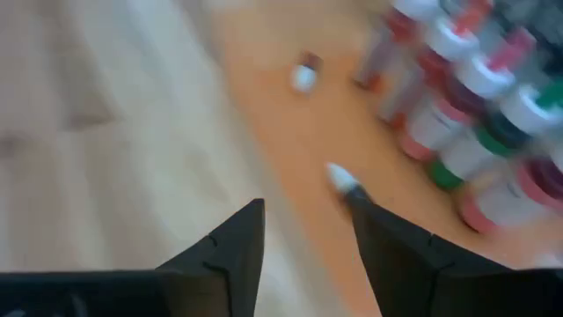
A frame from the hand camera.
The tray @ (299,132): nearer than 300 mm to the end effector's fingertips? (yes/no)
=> yes
